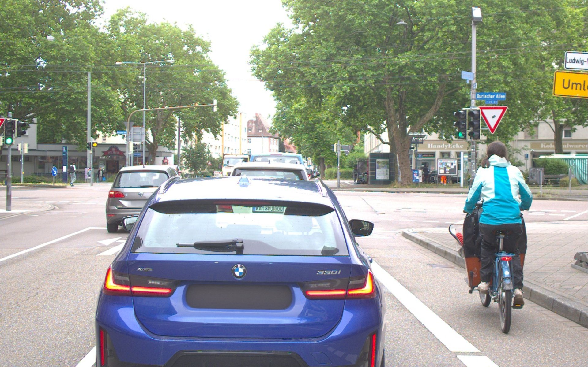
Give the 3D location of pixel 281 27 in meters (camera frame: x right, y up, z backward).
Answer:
(-0.77, 11.20, -77.38)

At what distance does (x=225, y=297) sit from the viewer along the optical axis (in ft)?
19.1

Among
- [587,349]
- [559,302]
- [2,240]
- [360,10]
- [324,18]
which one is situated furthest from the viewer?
[324,18]

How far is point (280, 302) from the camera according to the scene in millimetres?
5859

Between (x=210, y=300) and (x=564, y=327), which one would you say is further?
(x=564, y=327)

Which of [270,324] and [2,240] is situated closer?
[270,324]

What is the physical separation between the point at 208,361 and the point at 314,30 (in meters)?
69.1

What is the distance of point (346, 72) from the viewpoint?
69.0 m

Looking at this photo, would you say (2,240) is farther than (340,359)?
Yes

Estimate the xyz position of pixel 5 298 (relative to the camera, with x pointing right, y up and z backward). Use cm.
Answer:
(-332, -136, -1215)

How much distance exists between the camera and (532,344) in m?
9.44

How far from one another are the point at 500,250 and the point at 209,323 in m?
4.79

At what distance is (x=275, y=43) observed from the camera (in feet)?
246

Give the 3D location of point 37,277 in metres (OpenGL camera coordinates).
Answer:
(-3.49, -1.33, -14.39)

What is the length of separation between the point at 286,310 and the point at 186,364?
62cm

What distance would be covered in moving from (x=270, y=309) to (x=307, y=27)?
68.6m

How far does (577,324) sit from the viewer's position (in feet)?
35.2

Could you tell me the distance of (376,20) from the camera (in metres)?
67.7

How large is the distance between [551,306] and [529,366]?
373 centimetres

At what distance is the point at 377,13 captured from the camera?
68033mm

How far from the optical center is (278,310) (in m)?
5.79

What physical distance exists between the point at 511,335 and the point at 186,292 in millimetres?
4834

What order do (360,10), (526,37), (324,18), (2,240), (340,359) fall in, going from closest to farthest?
(340,359) → (2,240) → (526,37) → (360,10) → (324,18)
